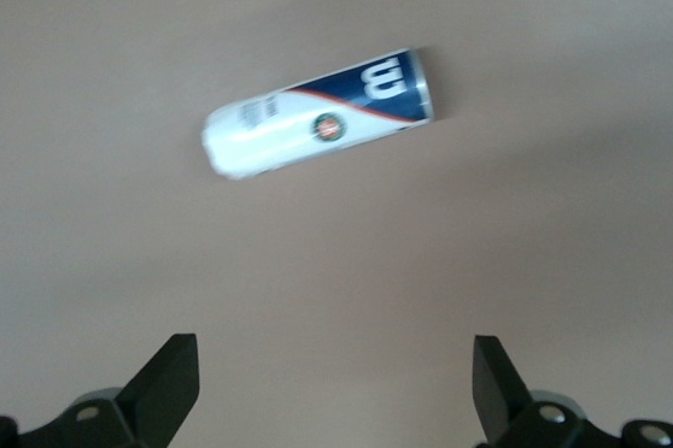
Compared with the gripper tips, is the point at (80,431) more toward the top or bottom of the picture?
bottom
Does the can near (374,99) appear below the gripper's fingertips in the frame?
no
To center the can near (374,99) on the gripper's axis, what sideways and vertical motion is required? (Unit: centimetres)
1.8 centimetres to the right, 11.6 centimetres up
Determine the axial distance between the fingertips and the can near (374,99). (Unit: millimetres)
260 millimetres
